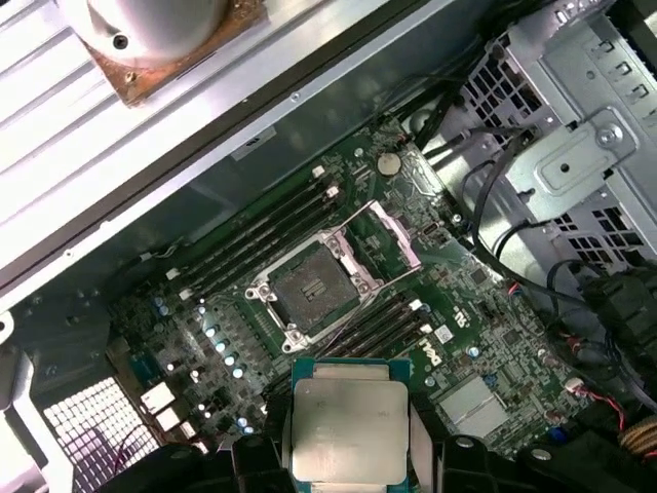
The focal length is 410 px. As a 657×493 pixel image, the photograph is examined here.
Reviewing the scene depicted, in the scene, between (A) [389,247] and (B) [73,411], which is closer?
(B) [73,411]

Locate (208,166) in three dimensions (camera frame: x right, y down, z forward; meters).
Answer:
(-0.059, -0.042, 0.204)

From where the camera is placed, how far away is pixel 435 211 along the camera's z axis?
0.35m

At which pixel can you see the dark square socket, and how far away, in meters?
(308,290), 0.346 meters

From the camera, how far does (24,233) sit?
0.37m

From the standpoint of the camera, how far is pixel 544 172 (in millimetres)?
268

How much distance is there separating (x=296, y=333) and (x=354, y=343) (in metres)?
0.05

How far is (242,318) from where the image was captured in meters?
0.35

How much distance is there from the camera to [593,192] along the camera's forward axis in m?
0.28

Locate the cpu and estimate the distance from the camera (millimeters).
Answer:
(345, 421), 150 millimeters

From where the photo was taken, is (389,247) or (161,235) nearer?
(161,235)

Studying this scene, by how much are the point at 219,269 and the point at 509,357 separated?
0.26 meters

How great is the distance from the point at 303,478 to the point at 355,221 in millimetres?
232

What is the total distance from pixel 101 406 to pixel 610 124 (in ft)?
1.30

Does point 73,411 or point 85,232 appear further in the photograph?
point 73,411

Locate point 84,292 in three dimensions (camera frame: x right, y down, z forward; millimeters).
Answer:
(-169, 29, 283)

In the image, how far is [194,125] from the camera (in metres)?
0.38

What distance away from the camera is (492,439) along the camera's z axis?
34.3cm

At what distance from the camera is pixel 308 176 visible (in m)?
0.35
